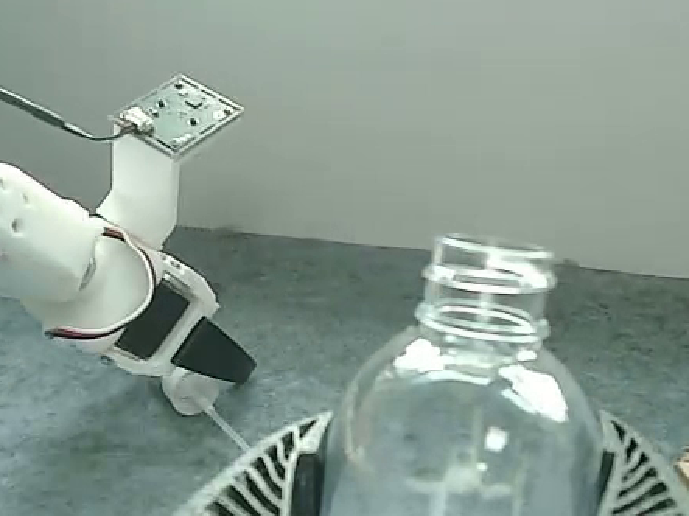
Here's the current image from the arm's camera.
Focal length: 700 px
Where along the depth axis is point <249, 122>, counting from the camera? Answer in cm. 49.9 cm
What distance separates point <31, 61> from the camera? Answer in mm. 537 mm
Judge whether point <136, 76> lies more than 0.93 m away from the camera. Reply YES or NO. NO
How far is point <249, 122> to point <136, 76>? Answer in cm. 8.6 cm
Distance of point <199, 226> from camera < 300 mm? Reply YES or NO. NO
